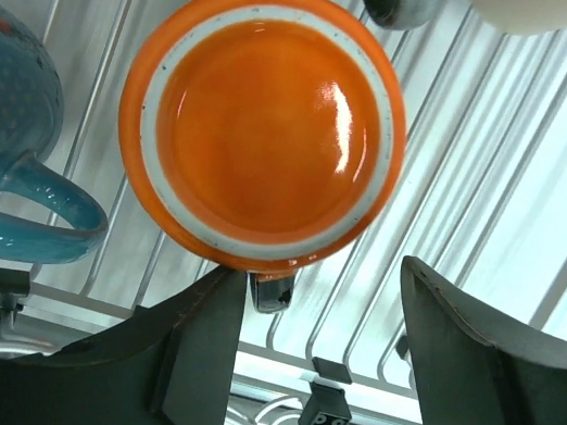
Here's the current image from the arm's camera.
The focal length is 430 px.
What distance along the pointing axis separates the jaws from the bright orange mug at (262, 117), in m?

About 0.017 m, forward only.

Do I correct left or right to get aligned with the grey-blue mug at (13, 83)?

It's left for the grey-blue mug at (13, 83).

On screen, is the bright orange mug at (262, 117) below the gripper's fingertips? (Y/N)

N.

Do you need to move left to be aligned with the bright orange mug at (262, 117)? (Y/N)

Y

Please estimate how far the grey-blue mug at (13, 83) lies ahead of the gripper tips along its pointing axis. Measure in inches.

1.6 in ahead.

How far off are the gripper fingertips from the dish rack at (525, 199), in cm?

It measures 20.6 cm.

